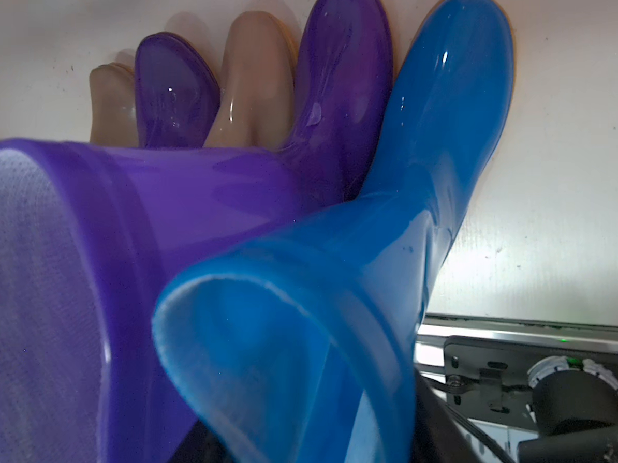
In the OpenGL convention, where the camera looks down the negative z axis, which object has a z value nearer to zero, the purple rain boot seen at (175,78) or the glossy purple rubber boot seen at (85,223)?
Answer: the glossy purple rubber boot
Want the purple rain boot seen at (175,78) farther from the image centre? Push it from which side, right or left?
Answer: right
If they were matching objects, which would take up fewer pixels in this wrist-camera shot, the purple rain boot seen at (175,78) or the glossy purple rubber boot seen at (85,223)?
Answer: the purple rain boot
Scanning the photo bottom row first and moving up, which gets encountered earlier, the purple rain boot seen at (175,78) or the glossy purple rubber boot seen at (85,223)?
Answer: the glossy purple rubber boot
